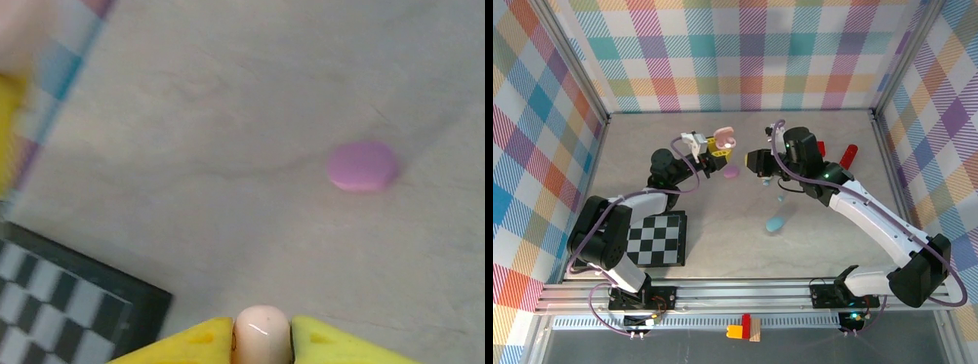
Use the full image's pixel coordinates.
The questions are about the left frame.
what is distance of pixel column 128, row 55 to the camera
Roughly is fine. It's about 0.60 m away.
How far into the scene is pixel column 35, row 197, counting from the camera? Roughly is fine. Depth: 0.59 m.
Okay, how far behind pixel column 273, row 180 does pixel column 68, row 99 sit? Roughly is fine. 0.25 m farther.
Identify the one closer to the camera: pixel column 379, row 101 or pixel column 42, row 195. Pixel column 379, row 101, by the look of it.
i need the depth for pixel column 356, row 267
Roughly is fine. Roughly 0.32 m.
